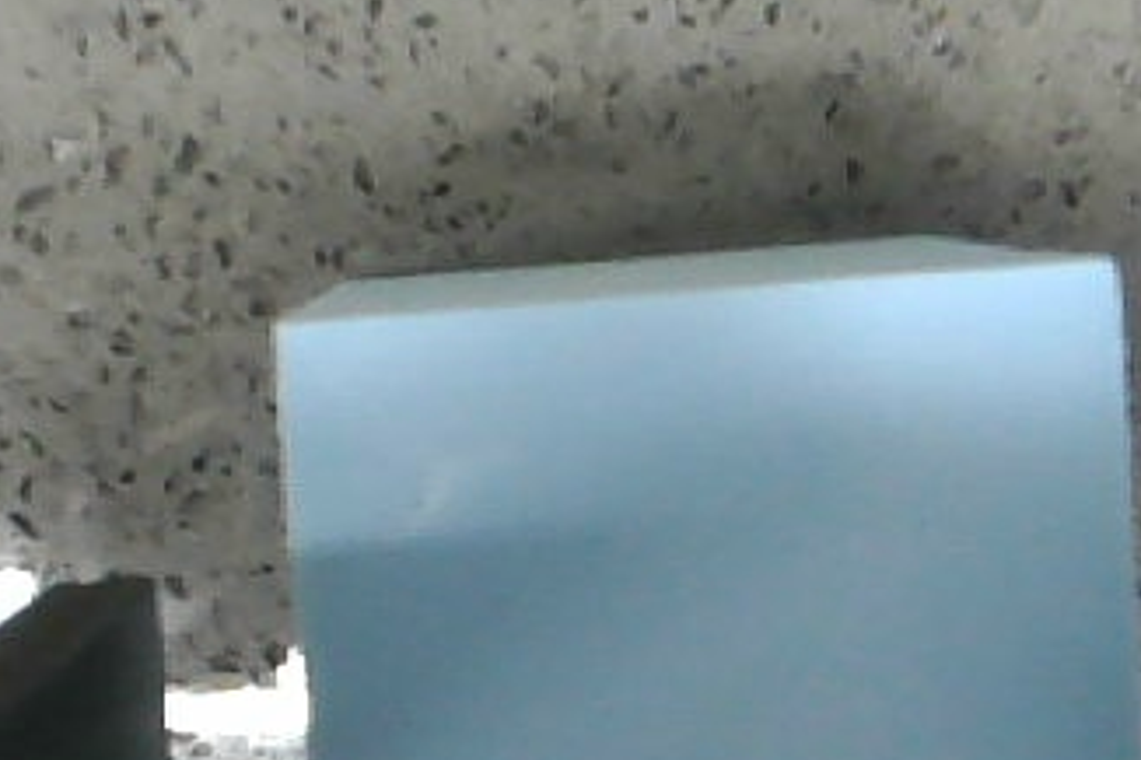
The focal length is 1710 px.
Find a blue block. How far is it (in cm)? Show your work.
Position in the image: (715, 565)
Opposite edges: (315, 725), (1134, 655)
Span in pixels = √((1134 − 315)² + (725 − 655)²) = 822 px
True span ≈ 5.9 cm
Distance = focal length × true span ÷ span in pixels = 1710 × 5.9 ÷ 822 = 12.3 cm
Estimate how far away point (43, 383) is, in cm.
17.4
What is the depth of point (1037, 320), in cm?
12.5
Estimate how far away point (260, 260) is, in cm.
17.6
